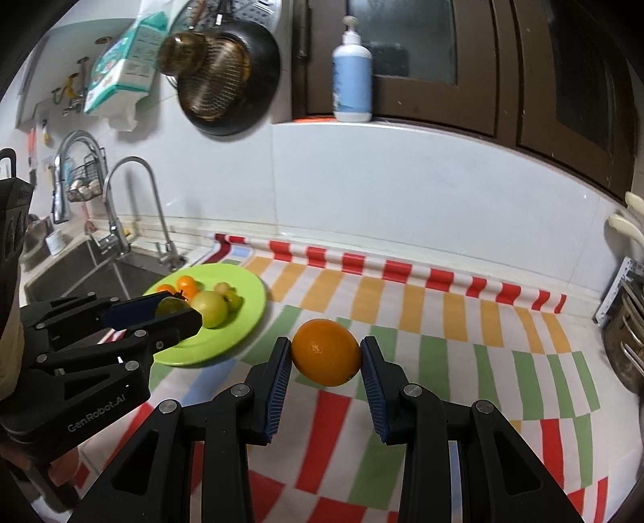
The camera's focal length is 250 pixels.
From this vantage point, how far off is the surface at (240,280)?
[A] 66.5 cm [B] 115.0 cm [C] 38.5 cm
C
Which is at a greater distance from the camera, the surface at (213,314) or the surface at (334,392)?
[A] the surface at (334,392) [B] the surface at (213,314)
B
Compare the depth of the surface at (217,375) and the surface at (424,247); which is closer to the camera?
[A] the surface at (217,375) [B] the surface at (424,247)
A
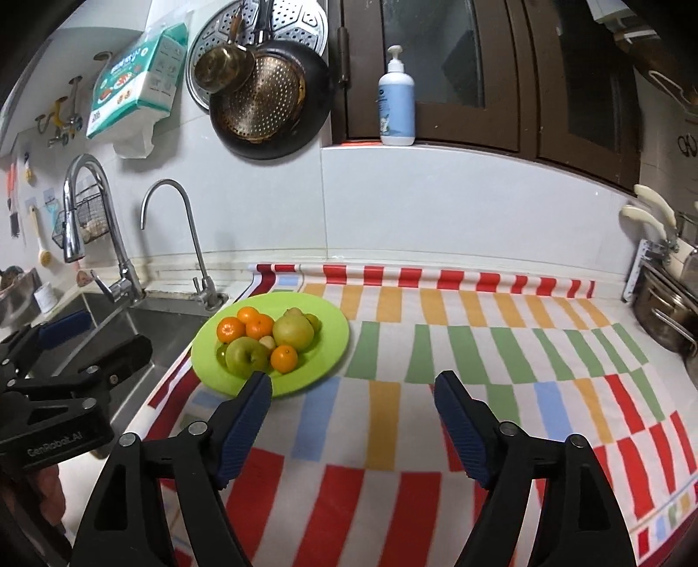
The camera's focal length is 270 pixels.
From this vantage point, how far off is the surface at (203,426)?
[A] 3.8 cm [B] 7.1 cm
B
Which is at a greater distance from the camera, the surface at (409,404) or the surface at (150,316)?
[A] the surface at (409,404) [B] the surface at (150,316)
B
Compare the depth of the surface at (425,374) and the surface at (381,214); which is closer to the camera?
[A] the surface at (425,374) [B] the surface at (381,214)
A
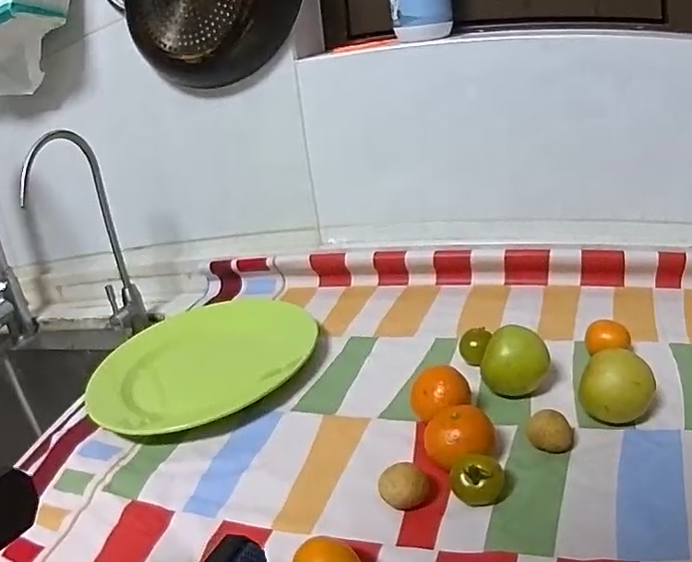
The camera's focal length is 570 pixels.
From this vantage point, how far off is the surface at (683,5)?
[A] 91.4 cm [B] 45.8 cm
B
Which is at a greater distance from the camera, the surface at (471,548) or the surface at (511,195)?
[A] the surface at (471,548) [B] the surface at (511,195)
B
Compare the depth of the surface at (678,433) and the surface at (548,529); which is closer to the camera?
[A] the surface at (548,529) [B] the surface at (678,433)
A
